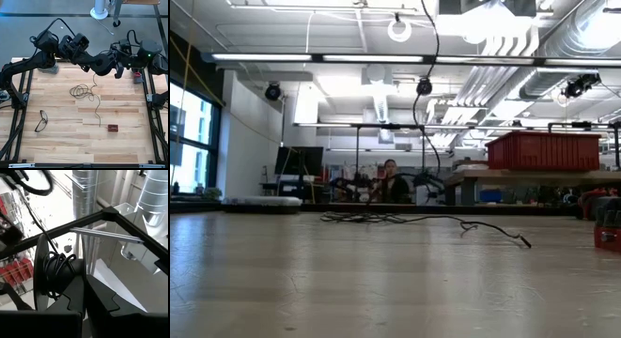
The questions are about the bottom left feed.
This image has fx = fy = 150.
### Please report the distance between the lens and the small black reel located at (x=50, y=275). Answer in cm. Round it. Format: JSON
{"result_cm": 11}

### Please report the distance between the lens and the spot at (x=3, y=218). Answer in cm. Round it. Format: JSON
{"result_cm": 14}

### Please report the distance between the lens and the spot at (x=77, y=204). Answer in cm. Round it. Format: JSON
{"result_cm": 302}

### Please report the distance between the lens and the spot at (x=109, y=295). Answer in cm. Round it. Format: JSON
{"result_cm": 7}

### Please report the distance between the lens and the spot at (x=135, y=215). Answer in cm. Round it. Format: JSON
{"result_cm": 176}

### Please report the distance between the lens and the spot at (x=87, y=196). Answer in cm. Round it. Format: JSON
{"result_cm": 284}

